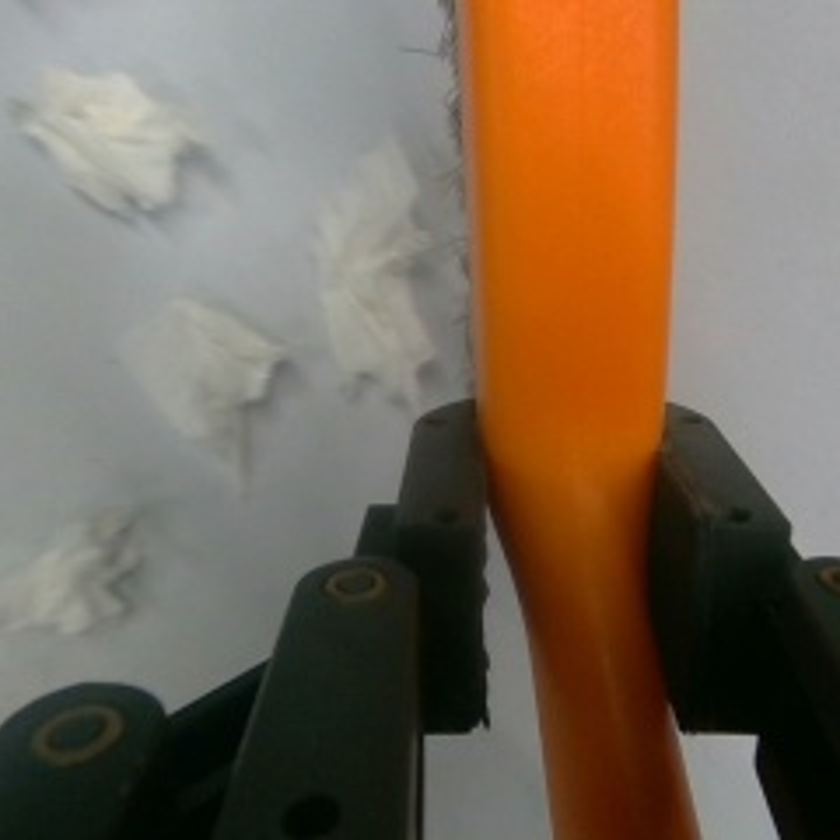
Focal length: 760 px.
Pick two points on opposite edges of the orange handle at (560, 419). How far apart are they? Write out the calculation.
True size: about 2.2 cm
Edges: (482, 421), (660, 418)
Apparent size = sqrt((660 - 482)^2 + (421 - 418)^2) = 178 px
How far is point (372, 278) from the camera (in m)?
0.168
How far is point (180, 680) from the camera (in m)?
0.173
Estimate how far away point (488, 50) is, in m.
0.081
